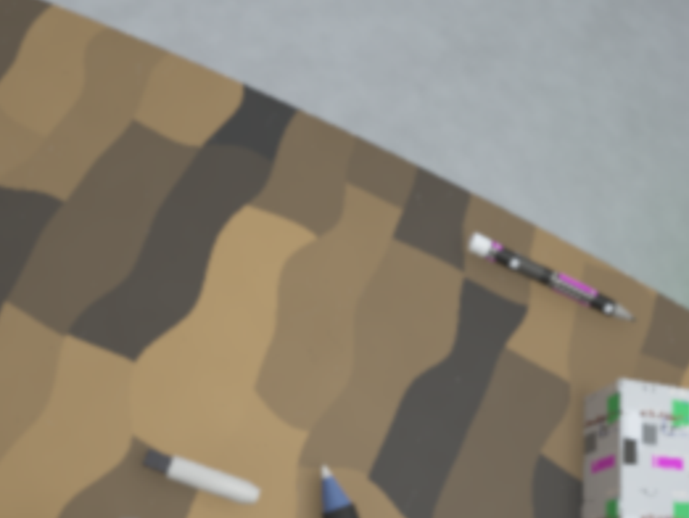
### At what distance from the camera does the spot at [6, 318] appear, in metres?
Its depth is about 0.334 m.

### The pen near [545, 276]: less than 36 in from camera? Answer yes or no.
yes

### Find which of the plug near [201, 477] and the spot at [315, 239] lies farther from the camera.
I think the spot at [315, 239].

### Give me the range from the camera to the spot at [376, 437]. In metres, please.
I'd say 0.361 m.

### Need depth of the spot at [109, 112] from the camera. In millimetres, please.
I'd say 397 mm.

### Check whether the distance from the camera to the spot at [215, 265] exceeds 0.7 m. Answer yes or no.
no

